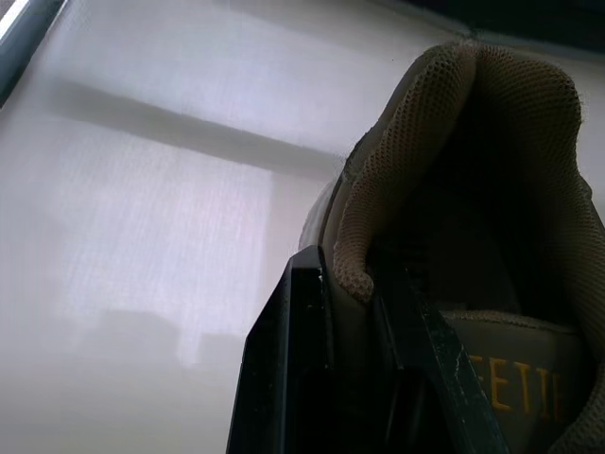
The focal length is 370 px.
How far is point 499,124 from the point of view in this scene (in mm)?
87

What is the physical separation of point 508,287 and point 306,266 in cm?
6.4

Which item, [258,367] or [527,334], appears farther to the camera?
[527,334]

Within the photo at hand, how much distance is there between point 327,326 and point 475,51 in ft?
0.214

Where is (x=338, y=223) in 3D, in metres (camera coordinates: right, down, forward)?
(0.007, 0.000, 0.083)

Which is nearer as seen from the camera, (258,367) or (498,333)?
(258,367)

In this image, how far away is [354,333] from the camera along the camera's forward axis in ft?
0.247

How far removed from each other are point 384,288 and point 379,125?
3.6cm

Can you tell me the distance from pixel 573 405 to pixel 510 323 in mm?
22

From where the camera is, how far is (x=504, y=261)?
4.27 inches

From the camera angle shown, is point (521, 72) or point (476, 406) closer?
point (476, 406)

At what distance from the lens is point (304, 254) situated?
87 millimetres

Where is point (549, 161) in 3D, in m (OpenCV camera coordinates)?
(0.057, -0.015, 0.087)

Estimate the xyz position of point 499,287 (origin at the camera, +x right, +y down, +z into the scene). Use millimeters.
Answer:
(56, 18, 108)

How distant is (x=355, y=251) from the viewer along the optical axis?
0.081m

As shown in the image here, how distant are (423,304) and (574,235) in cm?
4.9

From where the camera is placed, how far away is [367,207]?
3.26 inches

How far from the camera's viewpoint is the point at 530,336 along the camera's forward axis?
0.287ft

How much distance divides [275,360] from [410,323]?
1.01 inches

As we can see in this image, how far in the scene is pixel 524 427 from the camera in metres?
0.081

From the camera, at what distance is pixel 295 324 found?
67 mm
